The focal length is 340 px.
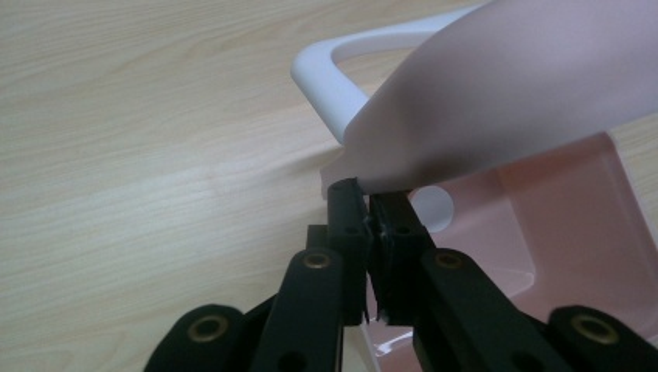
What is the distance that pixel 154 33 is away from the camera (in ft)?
1.048

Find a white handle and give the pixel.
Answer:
(329,76)

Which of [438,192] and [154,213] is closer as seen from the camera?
[154,213]

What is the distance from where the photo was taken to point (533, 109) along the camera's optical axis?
0.077 meters

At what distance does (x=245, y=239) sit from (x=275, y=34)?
206 mm

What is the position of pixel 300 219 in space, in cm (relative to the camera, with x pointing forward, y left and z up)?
(32.5, 2.8, -3.2)

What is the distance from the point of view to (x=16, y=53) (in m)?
0.298

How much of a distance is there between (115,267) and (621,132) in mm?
561

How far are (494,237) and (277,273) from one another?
225 mm

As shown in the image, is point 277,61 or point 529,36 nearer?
point 529,36

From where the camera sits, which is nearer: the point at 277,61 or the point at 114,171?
the point at 114,171

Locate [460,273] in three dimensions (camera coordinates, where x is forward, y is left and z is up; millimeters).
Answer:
(70, -27, -18)

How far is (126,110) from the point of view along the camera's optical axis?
0.309 meters

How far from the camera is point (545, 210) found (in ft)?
1.043

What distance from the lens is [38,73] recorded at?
0.983 feet

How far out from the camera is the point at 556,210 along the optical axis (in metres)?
0.307

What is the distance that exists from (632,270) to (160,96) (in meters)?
0.423

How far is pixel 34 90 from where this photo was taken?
29.8cm
